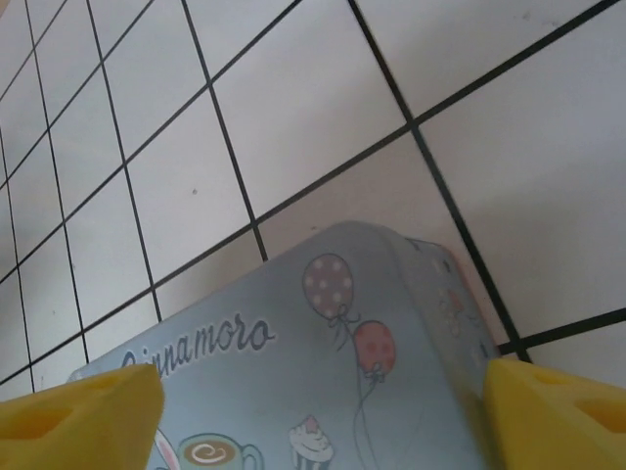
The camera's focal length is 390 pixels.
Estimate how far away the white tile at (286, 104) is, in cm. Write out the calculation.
True size ≈ 9.4 cm
Edge pixels: (231, 140), (371, 51)
Size in pixels = sqrt((371 - 231)^2 + (140 - 51)^2) = 166 px
Depth = focal length * true size / size in pixels = 390 * 9.4 / 166 = 22.1 cm
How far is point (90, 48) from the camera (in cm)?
33.1
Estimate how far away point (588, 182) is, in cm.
13.5
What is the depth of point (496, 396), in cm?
8.7
